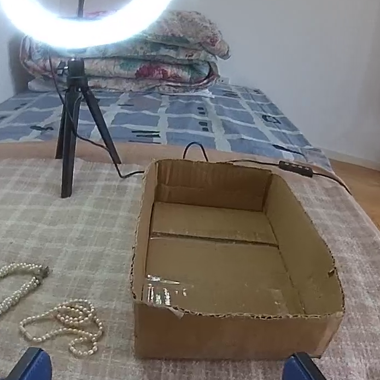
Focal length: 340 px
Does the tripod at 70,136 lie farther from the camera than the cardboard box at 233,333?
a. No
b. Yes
b
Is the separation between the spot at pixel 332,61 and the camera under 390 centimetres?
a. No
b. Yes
b
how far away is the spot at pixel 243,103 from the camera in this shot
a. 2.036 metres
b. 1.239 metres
b
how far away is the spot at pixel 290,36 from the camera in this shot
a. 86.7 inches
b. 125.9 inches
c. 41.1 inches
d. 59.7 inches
d
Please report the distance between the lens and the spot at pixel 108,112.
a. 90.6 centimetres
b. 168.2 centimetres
a
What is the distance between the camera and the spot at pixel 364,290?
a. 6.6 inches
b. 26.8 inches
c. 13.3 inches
c
